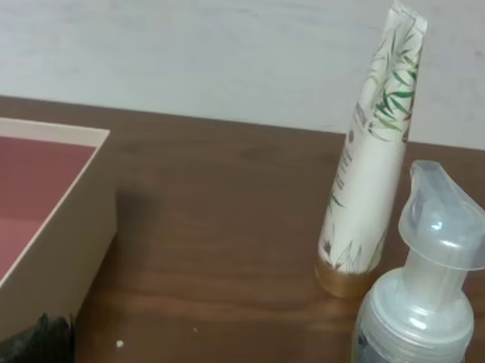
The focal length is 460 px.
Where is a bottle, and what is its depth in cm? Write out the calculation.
Pixel: (414, 318)
Opposite edges: (365, 299), (472, 327)
Size in the image = √((472 − 365)² + (327 − 299)²) = 111 px
Real size ≈ 4.1 cm
Depth = focal length × real size / size in the image = 460 × 4.1 / 111 = 17.0 cm
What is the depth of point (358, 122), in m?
0.298
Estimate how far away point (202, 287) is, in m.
0.343
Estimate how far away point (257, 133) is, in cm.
59.0
